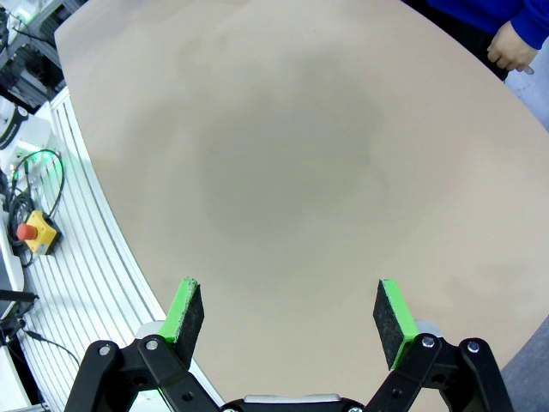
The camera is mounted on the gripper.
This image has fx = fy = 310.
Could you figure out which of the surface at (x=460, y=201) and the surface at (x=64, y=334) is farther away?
That would be the surface at (x=64, y=334).
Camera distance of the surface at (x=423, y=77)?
The camera is 0.388m from the surface at (x=423, y=77).
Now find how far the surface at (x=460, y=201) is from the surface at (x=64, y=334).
roughly 0.802m
